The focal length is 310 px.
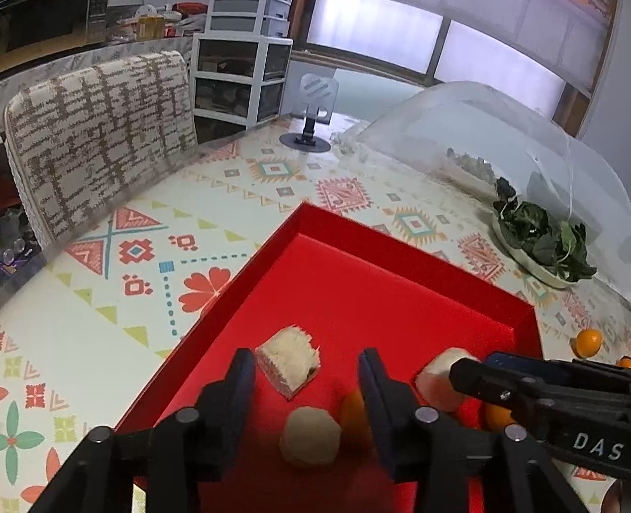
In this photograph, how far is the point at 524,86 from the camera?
1.103 metres

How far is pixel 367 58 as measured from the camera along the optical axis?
1.326 m

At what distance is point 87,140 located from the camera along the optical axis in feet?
1.160

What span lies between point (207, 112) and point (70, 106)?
1.156 metres

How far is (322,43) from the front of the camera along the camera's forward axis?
136.8cm

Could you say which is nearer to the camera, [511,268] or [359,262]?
[359,262]

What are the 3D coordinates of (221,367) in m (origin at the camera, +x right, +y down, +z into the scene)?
(-0.055, 0.065, 0.166)

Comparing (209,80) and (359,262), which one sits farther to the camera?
(209,80)

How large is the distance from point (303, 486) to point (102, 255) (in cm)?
22.6

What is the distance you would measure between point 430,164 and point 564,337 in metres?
0.328

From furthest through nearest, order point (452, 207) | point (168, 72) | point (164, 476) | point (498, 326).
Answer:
point (168, 72) → point (452, 207) → point (498, 326) → point (164, 476)

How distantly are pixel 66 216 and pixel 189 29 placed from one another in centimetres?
127.9

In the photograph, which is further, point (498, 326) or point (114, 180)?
point (114, 180)

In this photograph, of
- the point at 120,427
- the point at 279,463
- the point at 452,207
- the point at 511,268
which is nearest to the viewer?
the point at 120,427

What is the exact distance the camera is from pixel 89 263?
20.1cm

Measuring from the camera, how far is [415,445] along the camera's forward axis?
0.215 feet

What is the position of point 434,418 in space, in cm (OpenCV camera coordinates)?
(3.3, 4.4, 7.1)

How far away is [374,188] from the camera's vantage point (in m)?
0.392

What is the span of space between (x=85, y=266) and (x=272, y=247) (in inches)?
6.23

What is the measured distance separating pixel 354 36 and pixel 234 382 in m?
1.708

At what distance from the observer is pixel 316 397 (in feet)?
0.543

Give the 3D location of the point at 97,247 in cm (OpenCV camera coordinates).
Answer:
(-18.7, -1.1, 21.5)

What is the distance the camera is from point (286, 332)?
162 millimetres
